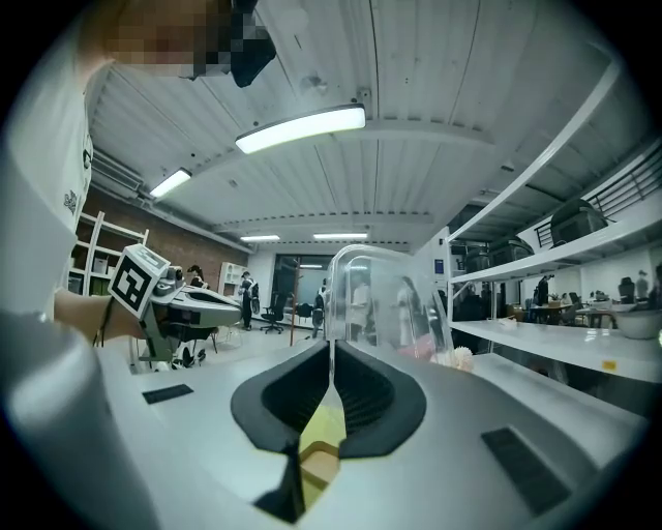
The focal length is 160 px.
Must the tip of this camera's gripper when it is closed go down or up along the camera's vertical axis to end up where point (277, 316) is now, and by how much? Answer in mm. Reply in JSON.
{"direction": "down", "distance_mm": 1372}

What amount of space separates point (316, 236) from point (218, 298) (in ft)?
10.828

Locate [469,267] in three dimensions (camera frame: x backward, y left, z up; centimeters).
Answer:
(-119.0, -127.9, -2.4)

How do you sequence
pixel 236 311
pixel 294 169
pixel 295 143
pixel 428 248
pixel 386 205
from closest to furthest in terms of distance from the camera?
pixel 236 311, pixel 295 143, pixel 294 169, pixel 386 205, pixel 428 248

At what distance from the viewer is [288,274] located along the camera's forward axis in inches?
195.37

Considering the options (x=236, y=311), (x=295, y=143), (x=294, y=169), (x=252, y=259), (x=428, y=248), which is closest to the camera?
(x=236, y=311)

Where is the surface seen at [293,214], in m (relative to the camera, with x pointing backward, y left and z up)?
(-3.301, 0.836, 1.097)

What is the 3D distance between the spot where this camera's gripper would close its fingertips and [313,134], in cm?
150.9

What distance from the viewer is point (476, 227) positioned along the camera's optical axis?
102.4 centimetres

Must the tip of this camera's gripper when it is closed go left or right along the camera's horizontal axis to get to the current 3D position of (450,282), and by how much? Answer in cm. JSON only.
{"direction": "right", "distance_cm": 116.0}

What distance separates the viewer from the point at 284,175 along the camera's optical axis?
210.1cm

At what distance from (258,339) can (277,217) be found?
2853mm

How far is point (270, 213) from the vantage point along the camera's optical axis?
3302mm

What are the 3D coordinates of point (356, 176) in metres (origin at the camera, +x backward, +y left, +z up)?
(-2.044, -0.352, 1.253)

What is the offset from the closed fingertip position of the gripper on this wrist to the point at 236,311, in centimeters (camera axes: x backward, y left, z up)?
(-11.1, 14.0, -1.8)

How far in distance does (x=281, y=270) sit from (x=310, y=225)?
2.334m

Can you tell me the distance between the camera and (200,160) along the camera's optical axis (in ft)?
5.304

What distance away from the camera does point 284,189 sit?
8.050ft

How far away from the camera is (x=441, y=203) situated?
234.7cm

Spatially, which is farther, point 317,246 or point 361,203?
point 317,246

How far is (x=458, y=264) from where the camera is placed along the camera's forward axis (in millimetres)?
4247

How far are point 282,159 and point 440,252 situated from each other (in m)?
4.707

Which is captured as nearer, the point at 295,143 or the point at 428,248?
the point at 295,143

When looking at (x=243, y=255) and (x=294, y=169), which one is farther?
(x=243, y=255)

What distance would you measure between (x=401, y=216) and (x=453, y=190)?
1.106m

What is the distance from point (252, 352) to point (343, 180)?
3302mm

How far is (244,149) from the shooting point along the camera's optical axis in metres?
1.201
